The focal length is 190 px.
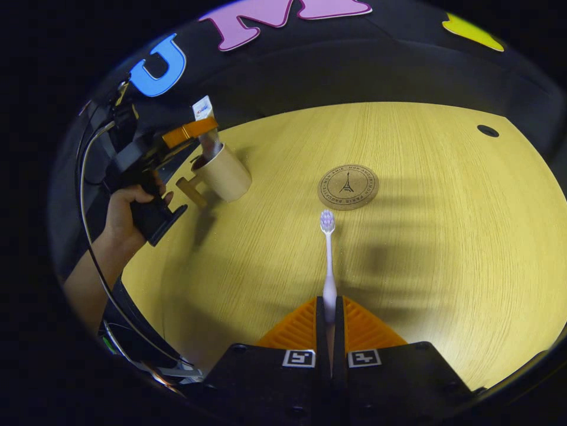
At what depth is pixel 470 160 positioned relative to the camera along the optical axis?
18.1cm

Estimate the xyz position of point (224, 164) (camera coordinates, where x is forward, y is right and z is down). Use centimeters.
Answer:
(28.9, -9.9, -8.7)

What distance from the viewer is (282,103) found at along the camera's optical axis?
18.84 inches

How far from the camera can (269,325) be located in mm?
189

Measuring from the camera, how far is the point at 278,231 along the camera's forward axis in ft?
0.851

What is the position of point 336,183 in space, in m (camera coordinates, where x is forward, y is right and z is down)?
(0.261, 0.075, -0.049)

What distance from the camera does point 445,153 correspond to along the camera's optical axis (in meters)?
0.208

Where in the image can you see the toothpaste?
(202, 109)

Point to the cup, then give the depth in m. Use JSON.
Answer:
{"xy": [225, 174], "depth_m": 0.300}

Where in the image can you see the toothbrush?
(328, 260)

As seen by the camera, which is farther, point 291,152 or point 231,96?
point 231,96

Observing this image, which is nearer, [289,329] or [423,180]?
[289,329]

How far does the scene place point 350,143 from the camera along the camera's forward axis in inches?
12.06

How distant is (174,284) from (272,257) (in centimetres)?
23.0

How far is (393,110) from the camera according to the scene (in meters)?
0.328

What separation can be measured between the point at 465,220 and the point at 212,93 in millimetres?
703

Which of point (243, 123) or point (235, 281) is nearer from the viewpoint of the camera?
point (235, 281)

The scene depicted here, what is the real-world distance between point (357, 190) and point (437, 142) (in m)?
0.196

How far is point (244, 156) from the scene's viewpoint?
1.417ft

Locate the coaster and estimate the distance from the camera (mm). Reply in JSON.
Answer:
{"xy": [348, 186], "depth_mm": 249}

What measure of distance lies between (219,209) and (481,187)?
1.462ft
